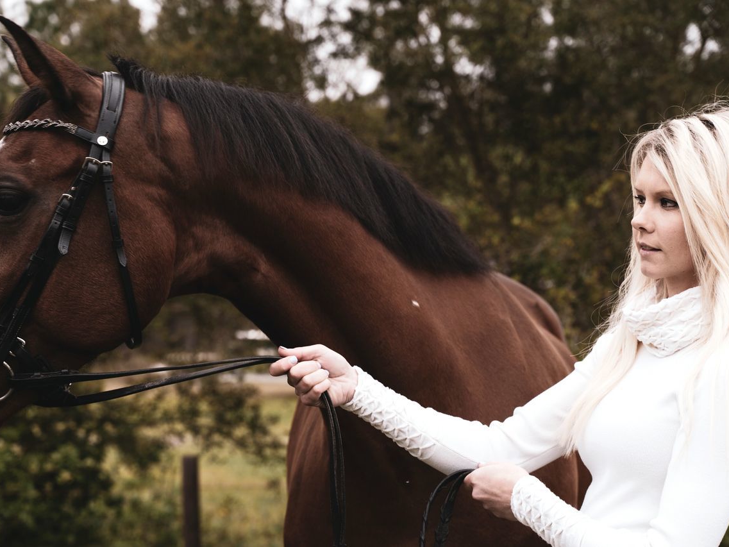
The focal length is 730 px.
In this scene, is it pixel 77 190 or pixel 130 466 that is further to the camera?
pixel 130 466

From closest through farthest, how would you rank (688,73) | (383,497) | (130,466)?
1. (383,497)
2. (688,73)
3. (130,466)

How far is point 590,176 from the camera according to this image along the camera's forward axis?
6.29 meters

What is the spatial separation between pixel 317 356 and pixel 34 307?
2.49 ft

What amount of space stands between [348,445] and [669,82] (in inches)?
178

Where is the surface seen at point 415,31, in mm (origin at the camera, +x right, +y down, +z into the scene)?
(428, -2046, 6213)

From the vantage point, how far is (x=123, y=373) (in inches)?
81.2

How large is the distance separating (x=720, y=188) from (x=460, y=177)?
515 centimetres

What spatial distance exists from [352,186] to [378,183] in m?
0.12

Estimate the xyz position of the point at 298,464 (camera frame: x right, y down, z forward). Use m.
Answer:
(-0.26, 0.75, 2.86)

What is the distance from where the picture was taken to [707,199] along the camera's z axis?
5.44 feet

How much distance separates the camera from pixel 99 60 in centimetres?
601

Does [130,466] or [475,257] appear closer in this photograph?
[475,257]

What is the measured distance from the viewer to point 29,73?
2051mm

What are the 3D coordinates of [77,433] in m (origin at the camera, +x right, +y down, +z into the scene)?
(-2.54, 1.42, 6.47)

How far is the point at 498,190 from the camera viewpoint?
6.73m

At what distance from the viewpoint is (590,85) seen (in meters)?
6.12

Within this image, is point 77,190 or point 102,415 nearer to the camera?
point 77,190

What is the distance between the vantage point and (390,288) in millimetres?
2235

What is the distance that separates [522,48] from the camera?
20.1 feet

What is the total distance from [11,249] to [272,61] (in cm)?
474

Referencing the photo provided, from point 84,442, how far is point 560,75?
521 centimetres

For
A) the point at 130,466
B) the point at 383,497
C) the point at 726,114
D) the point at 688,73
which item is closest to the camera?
the point at 726,114
